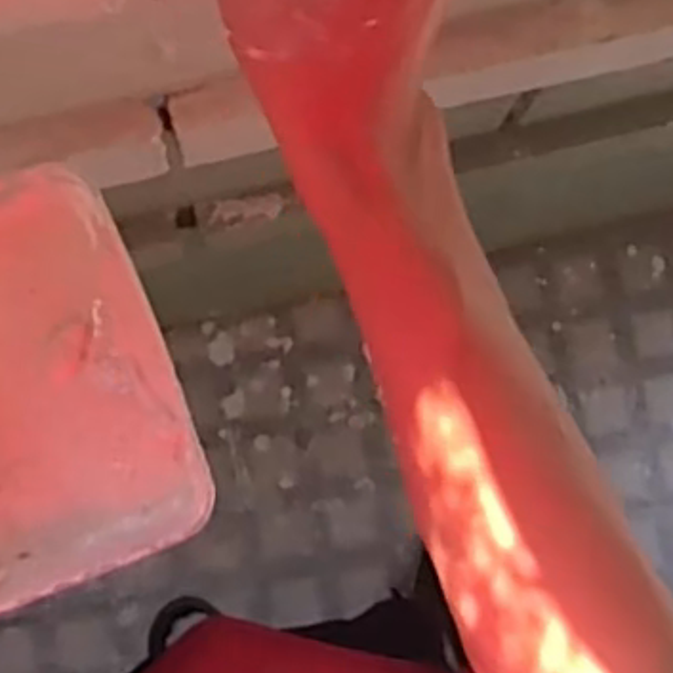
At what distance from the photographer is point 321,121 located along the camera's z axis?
0.30 metres

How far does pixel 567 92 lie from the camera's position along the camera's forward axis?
41.43 inches

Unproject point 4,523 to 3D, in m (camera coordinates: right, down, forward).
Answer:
(-0.144, 0.081, 0.467)

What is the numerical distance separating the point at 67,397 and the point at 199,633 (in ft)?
0.66

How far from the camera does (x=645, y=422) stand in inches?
64.25

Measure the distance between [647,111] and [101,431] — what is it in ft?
2.54

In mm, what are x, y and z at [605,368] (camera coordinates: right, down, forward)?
(396, 48, 1629)

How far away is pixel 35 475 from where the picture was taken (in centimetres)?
47.4

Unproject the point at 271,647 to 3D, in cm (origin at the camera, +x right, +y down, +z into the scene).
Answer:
(-3.5, 16.5, 57.7)

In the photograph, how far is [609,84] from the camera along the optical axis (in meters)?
1.05

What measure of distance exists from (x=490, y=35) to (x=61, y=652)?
1022 mm

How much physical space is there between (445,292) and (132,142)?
1.602 ft

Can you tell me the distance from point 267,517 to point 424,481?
116.4 cm

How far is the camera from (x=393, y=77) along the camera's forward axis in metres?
0.30

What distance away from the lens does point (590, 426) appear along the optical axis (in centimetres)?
159.4

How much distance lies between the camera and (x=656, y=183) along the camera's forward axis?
1598mm

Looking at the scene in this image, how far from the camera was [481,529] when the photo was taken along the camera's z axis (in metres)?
0.37
